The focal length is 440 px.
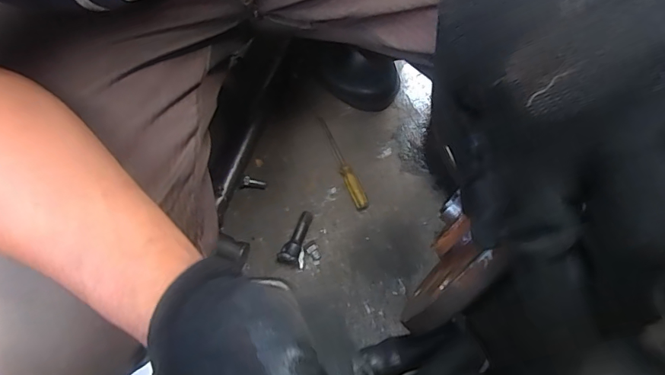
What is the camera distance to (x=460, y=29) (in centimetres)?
14.9

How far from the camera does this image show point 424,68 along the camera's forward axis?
0.41m

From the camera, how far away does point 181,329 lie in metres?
0.19

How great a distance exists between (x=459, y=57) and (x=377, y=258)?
19.10 inches

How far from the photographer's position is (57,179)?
0.744ft

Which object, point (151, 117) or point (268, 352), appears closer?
point (268, 352)

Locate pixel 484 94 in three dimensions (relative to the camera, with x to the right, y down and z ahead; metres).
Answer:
(0.049, -0.030, 0.144)

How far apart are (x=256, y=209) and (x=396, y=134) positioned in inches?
9.41

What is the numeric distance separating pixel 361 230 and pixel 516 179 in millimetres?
486

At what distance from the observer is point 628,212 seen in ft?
0.41

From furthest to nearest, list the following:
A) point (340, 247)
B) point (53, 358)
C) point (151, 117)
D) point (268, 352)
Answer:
point (340, 247)
point (151, 117)
point (53, 358)
point (268, 352)

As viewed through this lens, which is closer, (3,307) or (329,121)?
(3,307)

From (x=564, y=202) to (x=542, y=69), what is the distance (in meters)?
0.04

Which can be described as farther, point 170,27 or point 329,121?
point 329,121

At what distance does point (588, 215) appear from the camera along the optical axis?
131mm

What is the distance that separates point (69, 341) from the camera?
0.29 meters

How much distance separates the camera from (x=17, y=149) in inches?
8.97

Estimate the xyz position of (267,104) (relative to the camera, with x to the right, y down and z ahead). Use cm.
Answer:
(-9.7, -12.4, 65.8)

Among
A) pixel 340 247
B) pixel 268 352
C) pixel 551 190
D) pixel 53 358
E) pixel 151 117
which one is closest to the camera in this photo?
pixel 551 190

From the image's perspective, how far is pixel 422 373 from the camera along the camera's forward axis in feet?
0.72

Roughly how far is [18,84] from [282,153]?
400 mm

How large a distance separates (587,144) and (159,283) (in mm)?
183

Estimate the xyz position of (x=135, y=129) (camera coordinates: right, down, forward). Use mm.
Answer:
(-145, -42, 325)
